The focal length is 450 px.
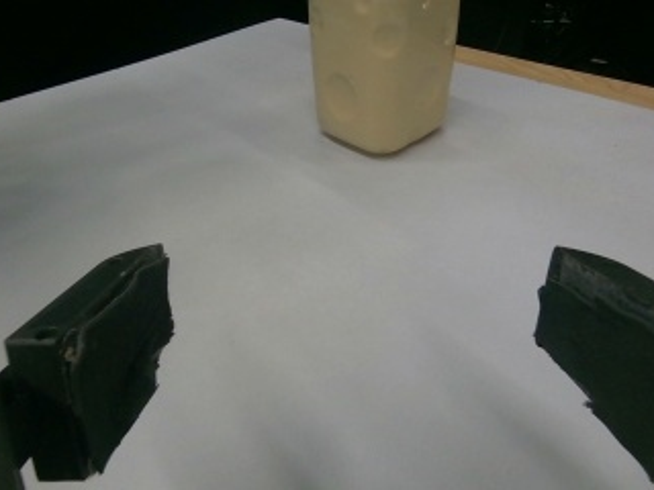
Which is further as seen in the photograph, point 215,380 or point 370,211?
point 370,211

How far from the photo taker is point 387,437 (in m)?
0.170

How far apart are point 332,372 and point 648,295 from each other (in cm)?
13.8

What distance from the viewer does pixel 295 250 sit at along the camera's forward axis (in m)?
0.256

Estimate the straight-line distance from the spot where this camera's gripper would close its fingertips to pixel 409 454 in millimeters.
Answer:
92

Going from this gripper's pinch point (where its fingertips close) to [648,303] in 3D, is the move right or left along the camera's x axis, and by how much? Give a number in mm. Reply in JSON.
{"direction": "right", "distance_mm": 46}

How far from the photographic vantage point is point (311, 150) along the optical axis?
0.343 m

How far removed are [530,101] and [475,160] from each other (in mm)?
113

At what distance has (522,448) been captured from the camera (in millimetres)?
165

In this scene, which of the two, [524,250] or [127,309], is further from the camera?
[524,250]

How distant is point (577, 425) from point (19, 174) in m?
0.405

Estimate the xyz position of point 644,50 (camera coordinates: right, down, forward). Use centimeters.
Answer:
(101.8, -62.7, 146.0)

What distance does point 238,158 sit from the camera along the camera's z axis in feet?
1.118

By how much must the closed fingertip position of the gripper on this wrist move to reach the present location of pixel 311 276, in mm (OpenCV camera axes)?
(-12, 11, 126)

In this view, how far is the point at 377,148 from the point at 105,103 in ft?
0.993

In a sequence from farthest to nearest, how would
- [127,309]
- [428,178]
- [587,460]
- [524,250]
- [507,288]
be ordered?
1. [428,178]
2. [524,250]
3. [507,288]
4. [587,460]
5. [127,309]

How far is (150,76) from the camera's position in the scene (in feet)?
1.618

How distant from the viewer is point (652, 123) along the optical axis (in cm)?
34.1

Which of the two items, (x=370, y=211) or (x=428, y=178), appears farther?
(x=428, y=178)

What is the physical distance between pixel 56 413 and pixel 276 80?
0.441m

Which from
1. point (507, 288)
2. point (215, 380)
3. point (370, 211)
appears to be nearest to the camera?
point (215, 380)

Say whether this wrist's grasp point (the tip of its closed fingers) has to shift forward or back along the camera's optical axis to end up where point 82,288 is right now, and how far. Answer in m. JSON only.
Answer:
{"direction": "back", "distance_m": 0.042}

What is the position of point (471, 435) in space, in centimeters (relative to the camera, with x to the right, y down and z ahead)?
(5.4, 7.2, 16.9)

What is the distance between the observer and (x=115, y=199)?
0.309m

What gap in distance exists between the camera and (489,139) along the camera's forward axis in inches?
13.28

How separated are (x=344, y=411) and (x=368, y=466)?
0.077 ft

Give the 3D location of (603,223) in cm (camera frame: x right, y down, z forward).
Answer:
(15.7, -1.2, 25.7)
